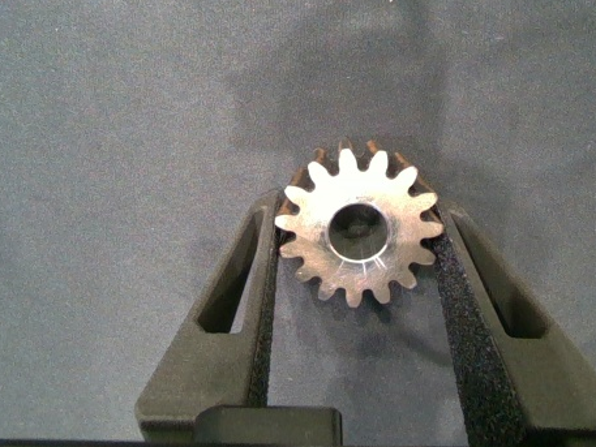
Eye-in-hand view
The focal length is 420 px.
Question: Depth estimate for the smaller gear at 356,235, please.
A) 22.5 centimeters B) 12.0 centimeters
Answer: B) 12.0 centimeters

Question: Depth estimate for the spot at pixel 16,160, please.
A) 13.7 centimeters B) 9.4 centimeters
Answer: A) 13.7 centimeters

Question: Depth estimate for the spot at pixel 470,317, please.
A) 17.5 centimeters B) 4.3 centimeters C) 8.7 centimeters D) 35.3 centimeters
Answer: C) 8.7 centimeters

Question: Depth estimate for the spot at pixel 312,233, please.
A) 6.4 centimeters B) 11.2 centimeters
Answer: B) 11.2 centimeters

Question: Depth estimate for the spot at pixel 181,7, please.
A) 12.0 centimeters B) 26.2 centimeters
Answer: A) 12.0 centimeters

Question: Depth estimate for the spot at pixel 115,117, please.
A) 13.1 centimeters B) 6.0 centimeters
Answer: A) 13.1 centimeters

